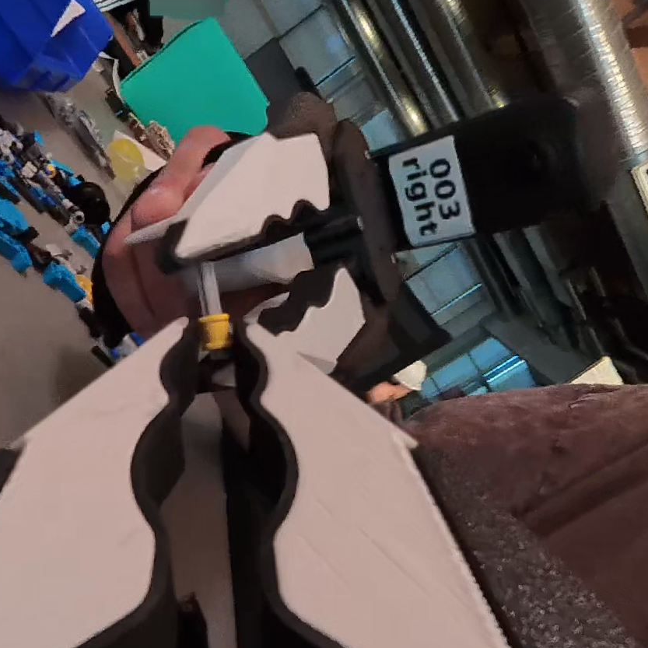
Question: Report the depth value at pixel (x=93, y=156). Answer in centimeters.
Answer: 70.7

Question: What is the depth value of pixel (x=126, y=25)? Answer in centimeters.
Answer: 273.2

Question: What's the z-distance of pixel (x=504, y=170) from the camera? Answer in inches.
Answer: 9.9

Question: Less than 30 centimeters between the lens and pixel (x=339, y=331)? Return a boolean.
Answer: True

